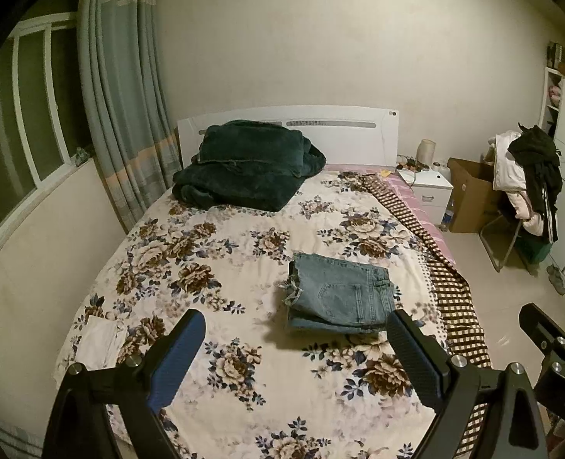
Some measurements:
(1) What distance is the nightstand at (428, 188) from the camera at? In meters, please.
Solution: Approx. 1.69 metres.
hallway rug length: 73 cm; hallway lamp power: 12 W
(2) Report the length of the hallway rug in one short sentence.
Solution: The hallway rug is 73 cm long.
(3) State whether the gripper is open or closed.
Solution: The gripper is open.
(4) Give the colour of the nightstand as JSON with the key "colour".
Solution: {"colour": "white"}
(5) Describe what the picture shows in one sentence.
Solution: A robot gripper reaches over a bed with a floral cover, on which lie folded denim and a dark green bundle of fabric, with a curtained window to the left and a nightstand, cardboard box and draped clothes to the right.
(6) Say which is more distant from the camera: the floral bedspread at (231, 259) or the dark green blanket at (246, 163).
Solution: The dark green blanket.
